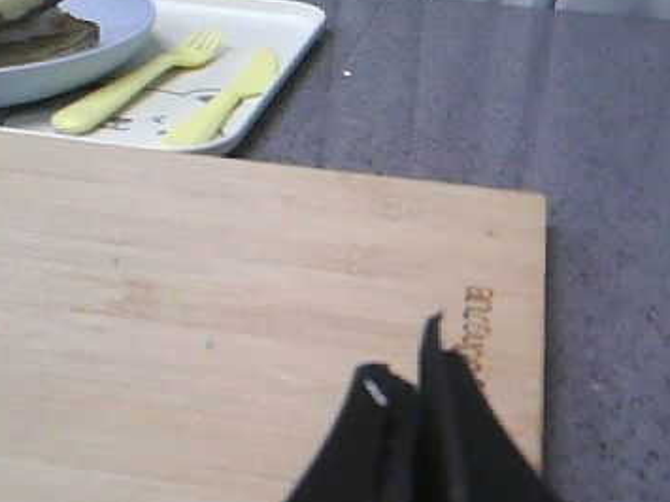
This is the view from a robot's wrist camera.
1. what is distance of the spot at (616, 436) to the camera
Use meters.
0.301 meters or so.
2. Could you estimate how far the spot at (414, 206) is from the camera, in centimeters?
Close to 39.5 centimeters.
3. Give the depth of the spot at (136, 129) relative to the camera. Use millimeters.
Looks like 488 millimeters.
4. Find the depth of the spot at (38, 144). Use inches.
It's roughly 17.2 inches from the lens.
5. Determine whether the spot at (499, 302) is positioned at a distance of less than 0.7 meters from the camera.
Yes.
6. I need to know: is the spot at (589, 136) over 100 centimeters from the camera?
No.
